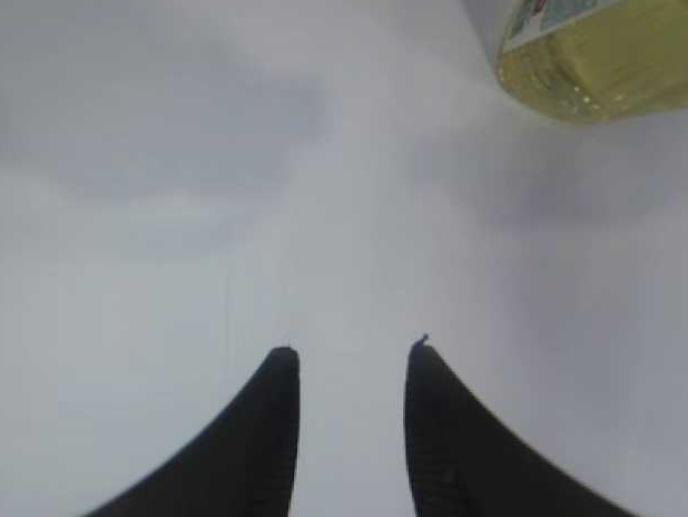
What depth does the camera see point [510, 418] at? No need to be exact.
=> 0.28 m
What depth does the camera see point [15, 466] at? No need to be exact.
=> 0.26 m
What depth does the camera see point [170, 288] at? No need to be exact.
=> 0.25 m
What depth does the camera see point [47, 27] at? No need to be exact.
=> 0.23 m
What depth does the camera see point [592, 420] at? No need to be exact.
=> 0.29 m
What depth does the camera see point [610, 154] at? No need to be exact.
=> 0.27 m
